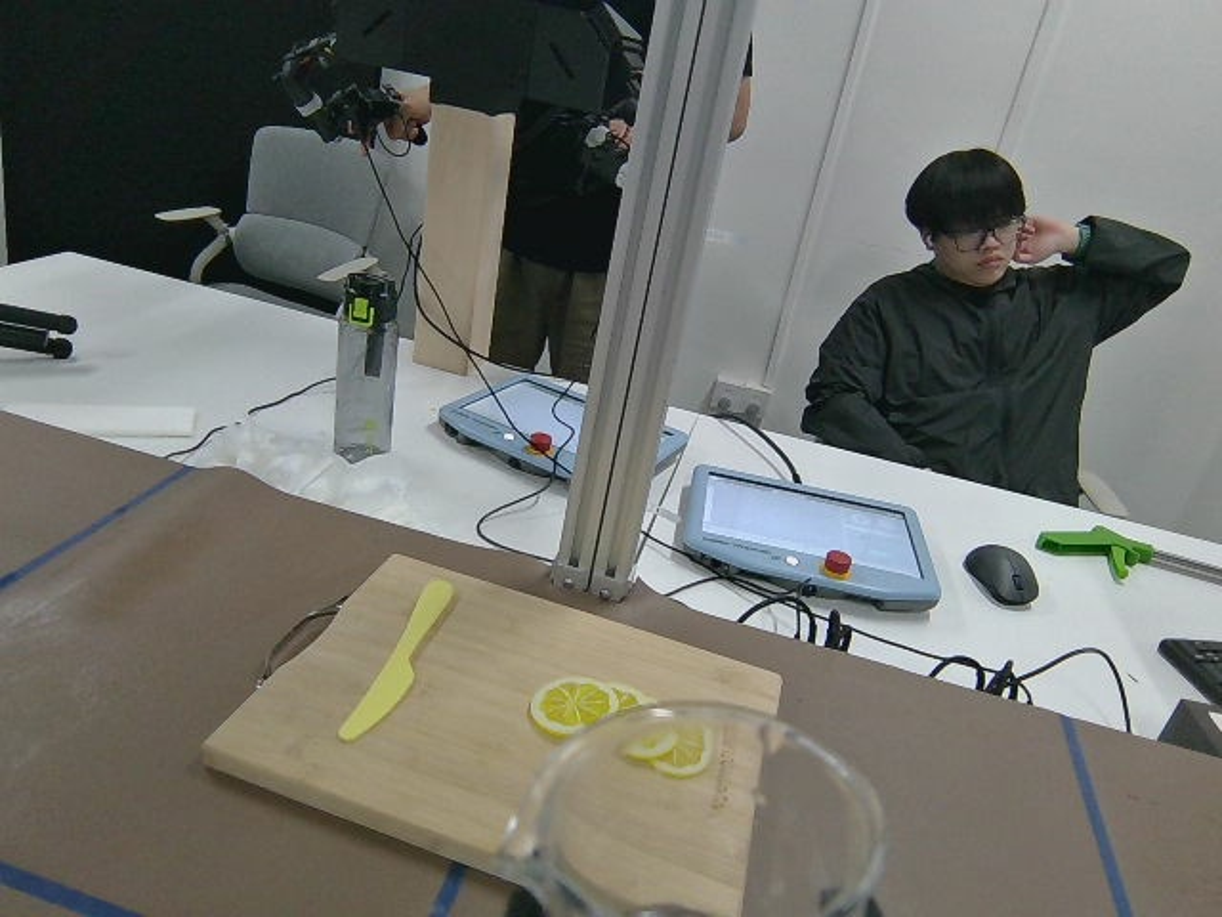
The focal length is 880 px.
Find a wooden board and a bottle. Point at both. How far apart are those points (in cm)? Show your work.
Wooden board: at (434, 778), depth ≈ 53.2 cm
Bottle: at (367, 316), depth ≈ 99.5 cm
Gap in the image plane ≈ 39.0 cm
Depth gap = 99.5 − 53.2 = 46.3 cm
Distance = √(gap in the image plane² + depth gap²) = √(39.0² + 46.3²) = 60.5 cm
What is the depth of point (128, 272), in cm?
156.2
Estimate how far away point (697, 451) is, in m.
1.30
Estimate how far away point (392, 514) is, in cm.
94.9
